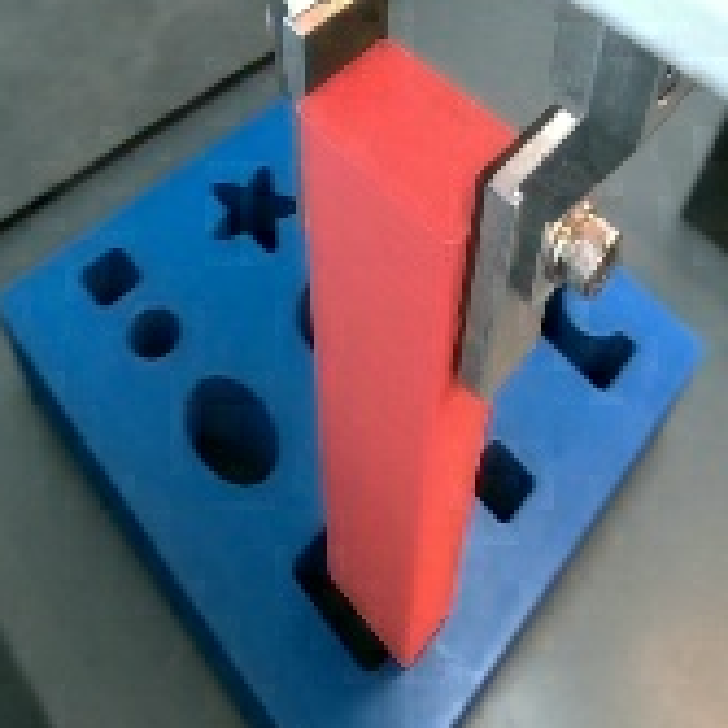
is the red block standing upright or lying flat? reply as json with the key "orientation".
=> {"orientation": "upright"}
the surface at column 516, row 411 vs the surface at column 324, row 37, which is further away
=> The surface at column 516, row 411 lies farther out.
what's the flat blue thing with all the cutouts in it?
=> it looks like a shape-sorting board with holes of different shapes.
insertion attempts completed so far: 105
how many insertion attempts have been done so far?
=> 105 insertion attempts have been completed so far.
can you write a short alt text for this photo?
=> a robot gripper holds a long red block over a blue board with shaped holes.
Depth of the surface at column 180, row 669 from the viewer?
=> The camera is 27.4 centimetres from the surface at column 180, row 669.
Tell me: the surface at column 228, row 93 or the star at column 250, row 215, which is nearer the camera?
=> The star at column 250, row 215, it seems.
